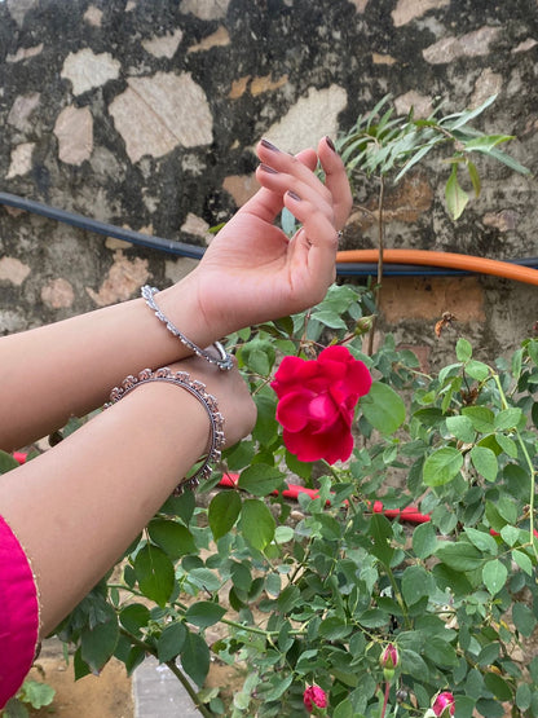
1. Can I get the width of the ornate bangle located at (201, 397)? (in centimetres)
6.6 centimetres
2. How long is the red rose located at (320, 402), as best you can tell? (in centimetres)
6.8 centimetres
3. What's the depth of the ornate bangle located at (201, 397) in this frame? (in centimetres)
64.1 centimetres
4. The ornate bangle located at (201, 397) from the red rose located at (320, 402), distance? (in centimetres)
7.0 centimetres
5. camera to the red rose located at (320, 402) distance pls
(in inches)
25.9 inches
